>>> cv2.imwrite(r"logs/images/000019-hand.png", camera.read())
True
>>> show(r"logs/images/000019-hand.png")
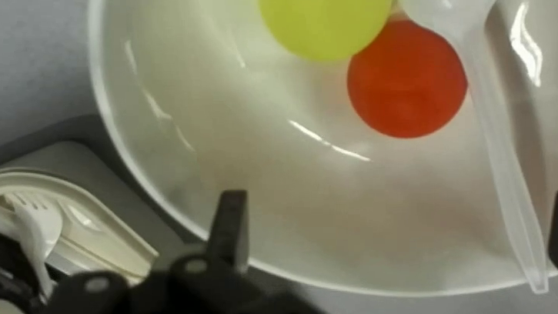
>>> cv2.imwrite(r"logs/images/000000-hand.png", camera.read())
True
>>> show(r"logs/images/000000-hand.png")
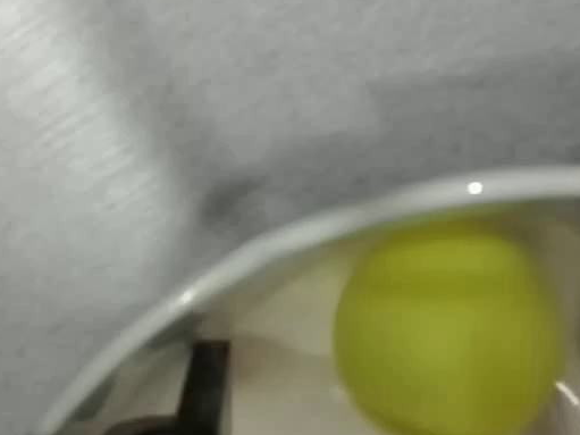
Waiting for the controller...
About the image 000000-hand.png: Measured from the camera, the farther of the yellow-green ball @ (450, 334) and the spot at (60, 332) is the spot at (60, 332).
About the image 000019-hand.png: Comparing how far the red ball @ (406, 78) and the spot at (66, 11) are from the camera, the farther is the spot at (66, 11).
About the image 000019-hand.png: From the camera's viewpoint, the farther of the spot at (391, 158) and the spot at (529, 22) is the spot at (391, 158).
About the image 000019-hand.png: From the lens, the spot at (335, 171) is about 9.2 inches away.
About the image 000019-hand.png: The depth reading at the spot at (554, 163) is 8.2 inches.
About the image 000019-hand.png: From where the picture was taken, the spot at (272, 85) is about 8.3 inches away.
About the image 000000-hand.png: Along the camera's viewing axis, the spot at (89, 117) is 7.2 inches out.
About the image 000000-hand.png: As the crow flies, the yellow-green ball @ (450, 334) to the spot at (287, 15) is 2.9 inches.
